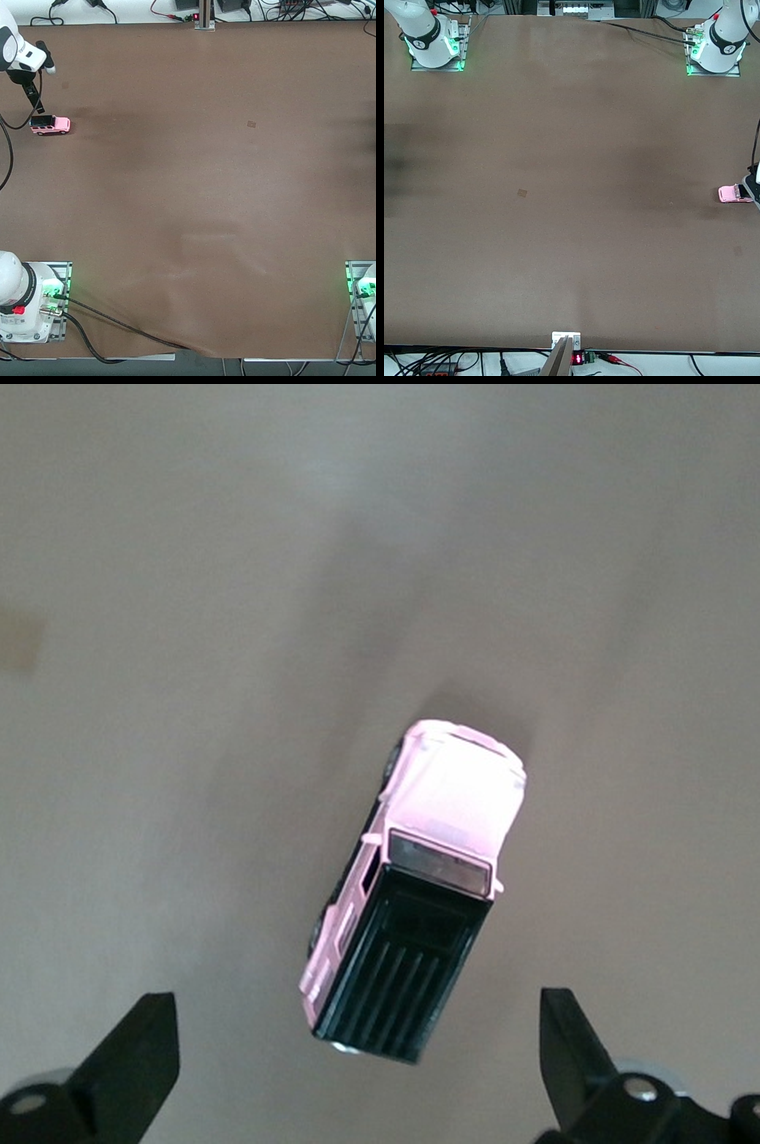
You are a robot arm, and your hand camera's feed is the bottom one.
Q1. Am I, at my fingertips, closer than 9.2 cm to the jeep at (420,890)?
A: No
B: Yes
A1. B

